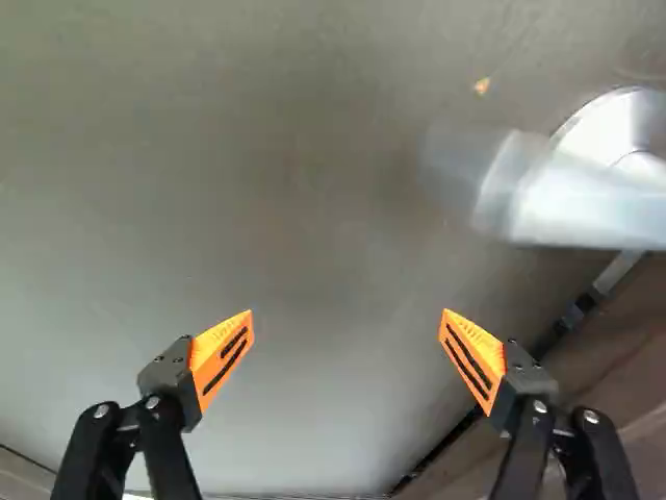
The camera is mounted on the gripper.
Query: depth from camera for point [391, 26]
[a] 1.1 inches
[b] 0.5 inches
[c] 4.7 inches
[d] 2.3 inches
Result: c
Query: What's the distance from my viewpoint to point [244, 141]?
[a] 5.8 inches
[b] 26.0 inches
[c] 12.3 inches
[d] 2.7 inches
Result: a
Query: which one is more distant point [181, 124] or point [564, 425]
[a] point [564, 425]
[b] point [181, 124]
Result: b
